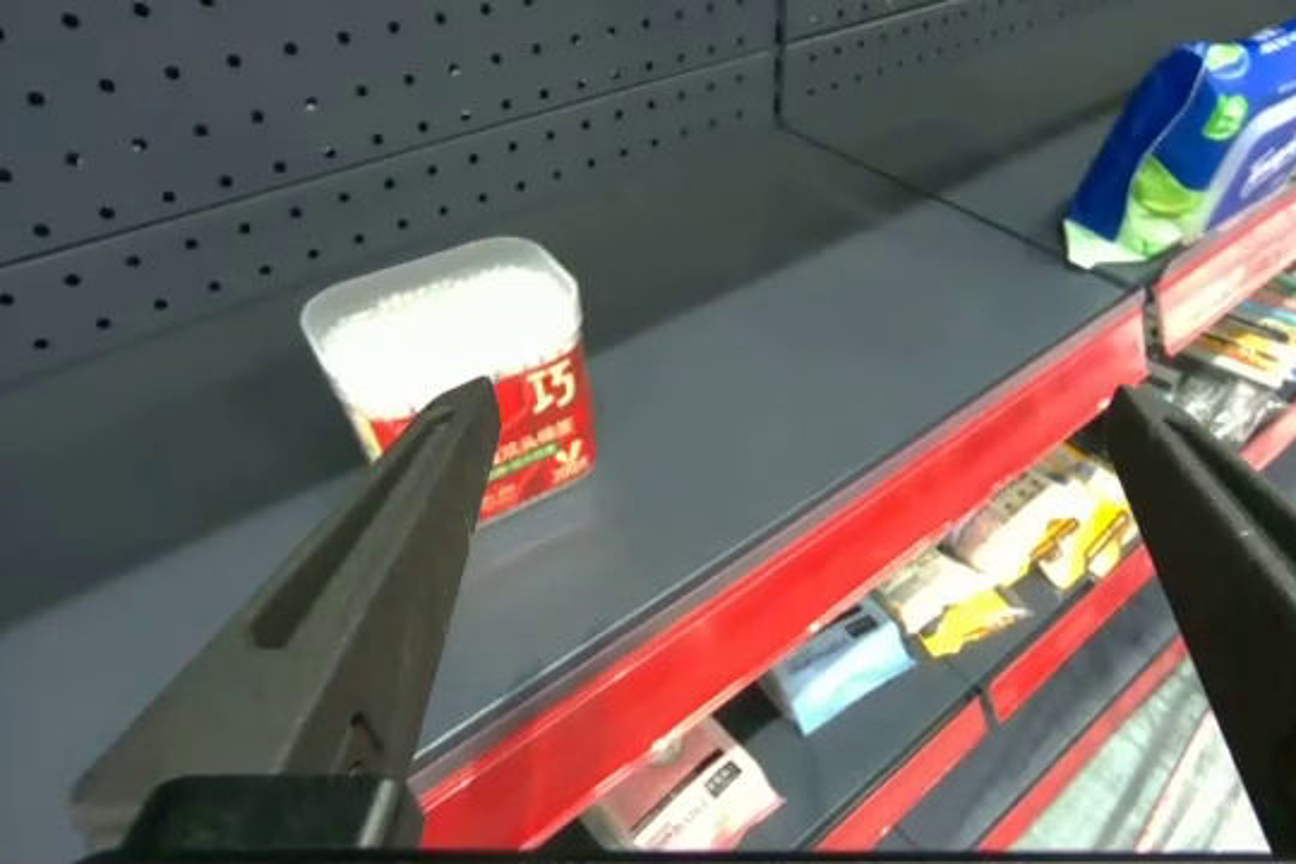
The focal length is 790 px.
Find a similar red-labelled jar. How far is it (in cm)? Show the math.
Pixel: (457, 315)
Endpoints: (356, 428), (579, 327)
Size in pixels = √((579 - 356)² + (428 - 327)²) = 245 px
Actual size ≈ 8.4 cm
Depth = focal length × actual size / size in pixels = 790 × 8.4 / 245 = 27.1 cm
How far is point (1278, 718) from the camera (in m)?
0.09
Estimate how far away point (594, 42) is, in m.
0.49
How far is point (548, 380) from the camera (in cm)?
28.8
